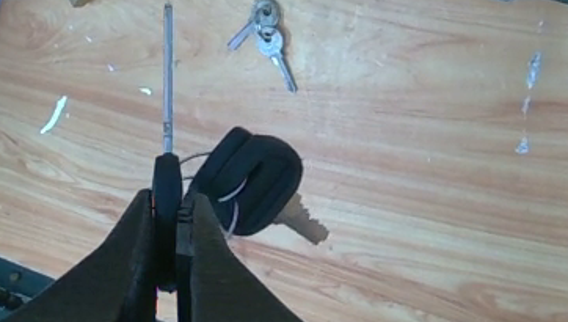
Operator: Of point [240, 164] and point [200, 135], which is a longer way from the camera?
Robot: Point [200, 135]
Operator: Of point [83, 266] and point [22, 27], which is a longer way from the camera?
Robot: Point [22, 27]
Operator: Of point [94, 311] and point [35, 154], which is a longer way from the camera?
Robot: Point [35, 154]
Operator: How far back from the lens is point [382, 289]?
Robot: 33.7 cm
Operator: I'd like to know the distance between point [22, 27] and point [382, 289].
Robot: 25.2 cm
